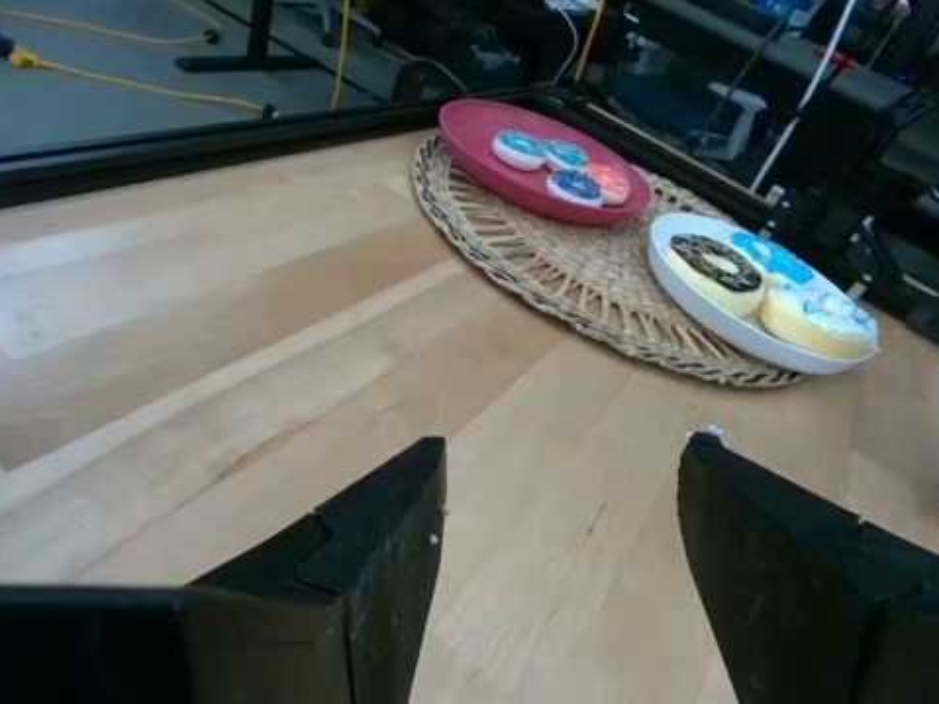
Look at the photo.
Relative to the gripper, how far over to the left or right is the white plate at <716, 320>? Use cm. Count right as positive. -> +14.8
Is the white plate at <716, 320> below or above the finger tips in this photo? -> above
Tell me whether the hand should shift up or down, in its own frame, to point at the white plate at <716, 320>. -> down
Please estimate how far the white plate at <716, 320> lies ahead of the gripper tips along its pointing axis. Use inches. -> 13.0
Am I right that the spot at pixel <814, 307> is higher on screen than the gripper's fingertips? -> yes
